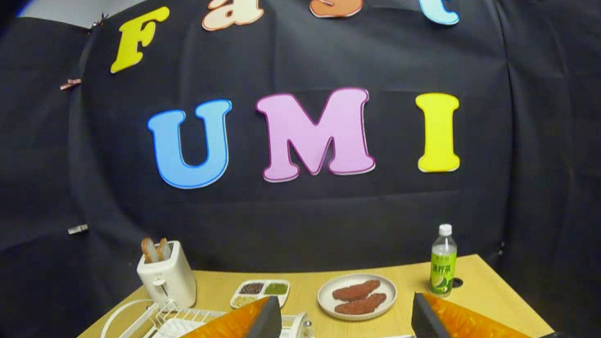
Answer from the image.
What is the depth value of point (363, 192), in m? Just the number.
0.823
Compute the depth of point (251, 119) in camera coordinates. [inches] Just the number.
32.7
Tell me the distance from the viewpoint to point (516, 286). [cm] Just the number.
69.9
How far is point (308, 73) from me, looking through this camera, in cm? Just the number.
80.8
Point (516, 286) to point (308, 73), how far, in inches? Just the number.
47.3
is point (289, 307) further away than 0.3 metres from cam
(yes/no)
Yes.
